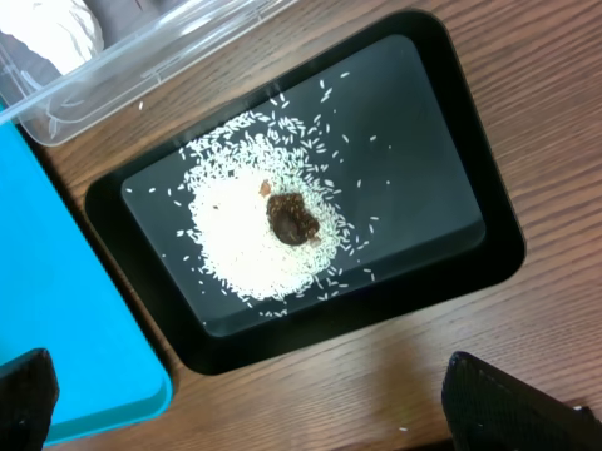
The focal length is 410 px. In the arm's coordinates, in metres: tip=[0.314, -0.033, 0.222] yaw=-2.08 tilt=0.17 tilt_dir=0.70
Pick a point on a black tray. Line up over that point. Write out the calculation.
Black tray: pixel (444, 251)
Going straight down, the gripper lands at: (297, 163)
Offset right in the picture ≈ 0.114 m
Offset up in the picture ≈ -0.062 m
Picture right, in the arm's axes = (cos(yaw), sin(yaw)) = (cos(-2.08), sin(-2.08)) = (-0.487, -0.873)
Picture up, in the arm's axes = (-sin(yaw), cos(yaw)) = (0.873, -0.487)
Move = offset right · picture right + offset up · picture up = 0.114 · (-0.487, -0.873) + (-0.062) · (0.873, -0.487) = (-0.110, -0.069) m
Goal = tip + move = (0.314, -0.033) + (-0.110, -0.069) = (0.204, -0.102) m
Distance to move = √((-0.110)² + (-0.069)²) = 0.130 m
Lined up before moving (within 0.02 m)? 0.130 ≥ 0.02, so no
